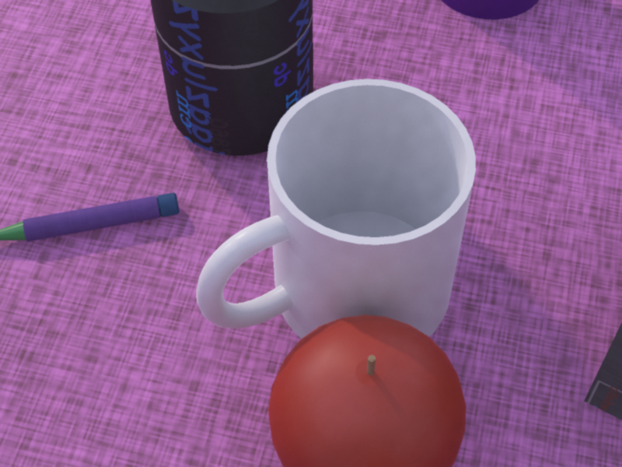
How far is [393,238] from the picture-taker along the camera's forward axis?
0.371 meters

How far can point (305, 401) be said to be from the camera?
368 mm

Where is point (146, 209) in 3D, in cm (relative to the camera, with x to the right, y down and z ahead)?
(-7.2, -1.0, 47.4)

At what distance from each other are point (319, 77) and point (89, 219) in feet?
0.444

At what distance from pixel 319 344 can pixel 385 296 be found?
0.116 feet

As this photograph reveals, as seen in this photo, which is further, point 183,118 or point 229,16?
point 183,118

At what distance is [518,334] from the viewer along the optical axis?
17.69 inches

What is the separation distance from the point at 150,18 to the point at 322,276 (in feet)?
0.711

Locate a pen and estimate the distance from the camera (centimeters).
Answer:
[92, 218], 47.1 centimeters

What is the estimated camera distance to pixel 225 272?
1.268 feet

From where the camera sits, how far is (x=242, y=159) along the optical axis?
50.1 cm

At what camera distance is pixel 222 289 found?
1.295ft

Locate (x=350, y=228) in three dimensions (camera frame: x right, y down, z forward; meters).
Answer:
(0.017, -0.002, 0.474)

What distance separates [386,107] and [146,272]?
129 millimetres

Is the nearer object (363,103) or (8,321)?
(363,103)

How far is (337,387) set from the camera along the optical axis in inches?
14.39

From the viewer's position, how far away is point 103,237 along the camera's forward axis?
47.7cm

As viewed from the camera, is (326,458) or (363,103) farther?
(363,103)
